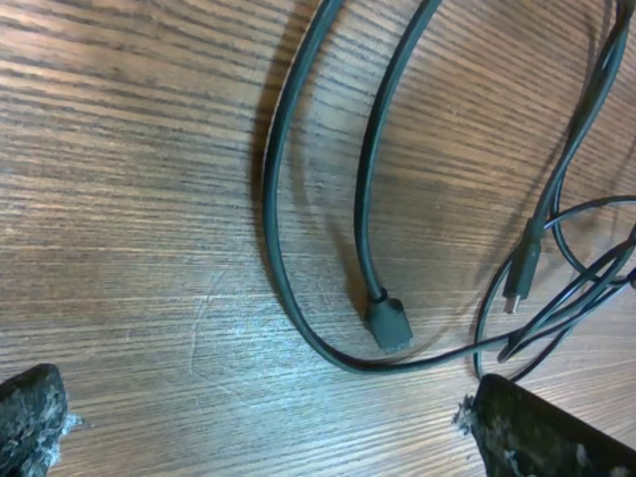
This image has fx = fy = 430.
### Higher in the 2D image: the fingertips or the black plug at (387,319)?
The black plug at (387,319) is higher in the 2D image.

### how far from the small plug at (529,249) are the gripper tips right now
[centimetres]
The fingertips are 14.2 cm from the small plug at (529,249).

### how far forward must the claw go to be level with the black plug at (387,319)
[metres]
Close to 0.058 m.

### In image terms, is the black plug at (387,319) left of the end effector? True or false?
False.

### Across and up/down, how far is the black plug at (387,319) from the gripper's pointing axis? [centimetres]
The sideways and vertical offset from the gripper's axis to the black plug at (387,319) is 4.2 cm to the right and 2.4 cm down.

